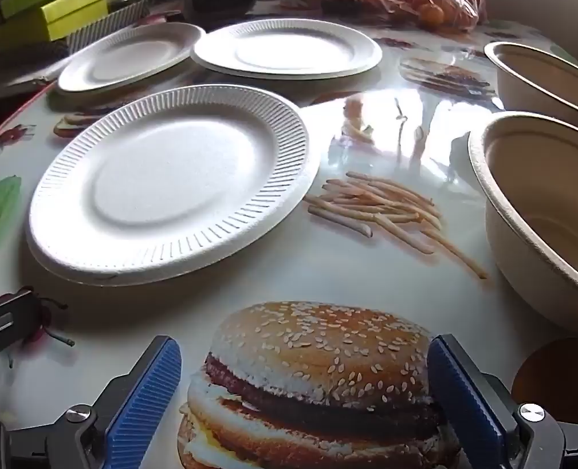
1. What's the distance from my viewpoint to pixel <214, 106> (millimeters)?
Somewhere near 233 millimeters.
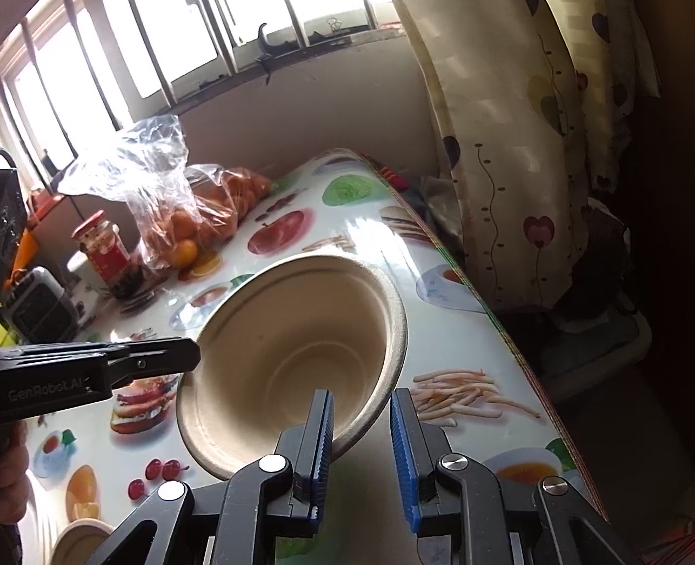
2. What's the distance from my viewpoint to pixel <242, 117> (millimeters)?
Somewhere near 566 millimeters.
